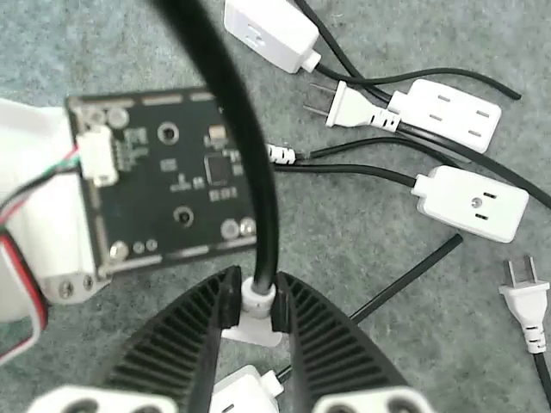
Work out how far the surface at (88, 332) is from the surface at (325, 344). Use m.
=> Measured in 3D, the distance from the surface at (88, 332) to the surface at (325, 344) is 0.16 metres.
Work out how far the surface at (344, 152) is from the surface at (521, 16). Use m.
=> Measured in 3D, the distance from the surface at (344, 152) to the surface at (521, 16) is 0.15 metres.
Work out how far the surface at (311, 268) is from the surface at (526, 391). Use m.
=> Measured in 3D, the distance from the surface at (311, 268) to the surface at (526, 391) is 0.15 metres.
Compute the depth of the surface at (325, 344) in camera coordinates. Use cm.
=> Seen from the camera, the surface at (325, 344) lies at a depth of 9 centimetres.
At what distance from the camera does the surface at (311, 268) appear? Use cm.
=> The surface at (311, 268) lies at roughly 23 centimetres from the camera.
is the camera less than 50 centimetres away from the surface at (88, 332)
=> yes
